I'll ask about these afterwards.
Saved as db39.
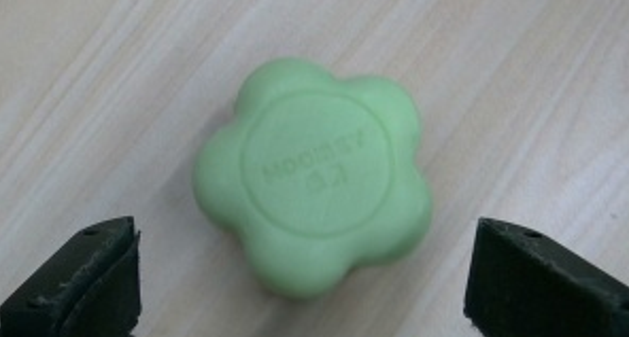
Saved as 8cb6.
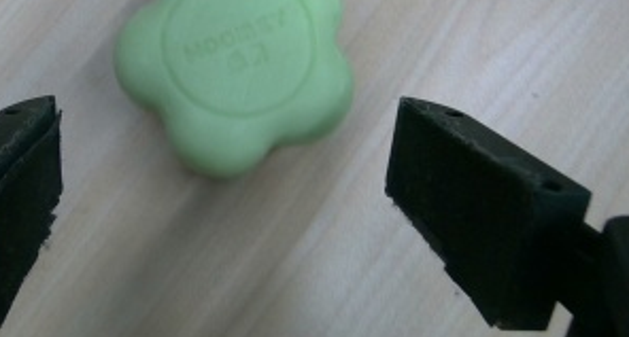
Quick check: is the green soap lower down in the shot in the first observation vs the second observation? Yes
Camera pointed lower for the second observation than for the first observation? Yes
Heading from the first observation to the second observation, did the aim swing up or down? Down
